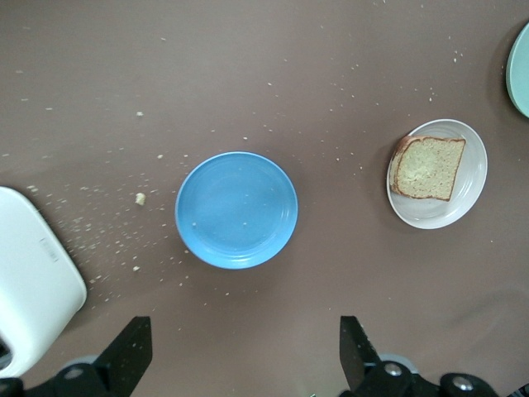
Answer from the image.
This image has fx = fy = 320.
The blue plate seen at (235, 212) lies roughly 14.9 inches from the fingertips.
